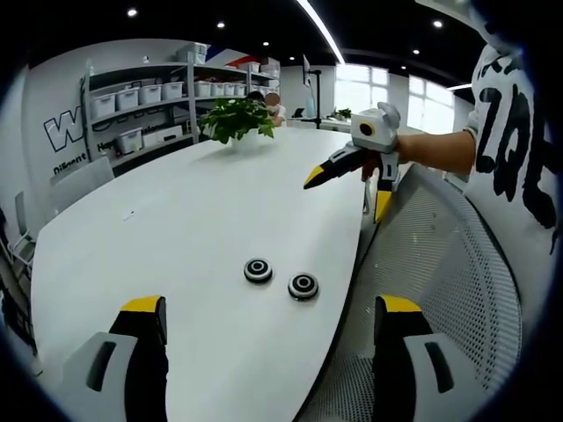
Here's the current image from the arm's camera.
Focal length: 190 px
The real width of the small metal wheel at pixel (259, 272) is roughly 4.3 centimeters.
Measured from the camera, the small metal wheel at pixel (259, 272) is 27.0 centimeters away.
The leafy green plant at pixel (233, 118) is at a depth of 79.5 centimeters.
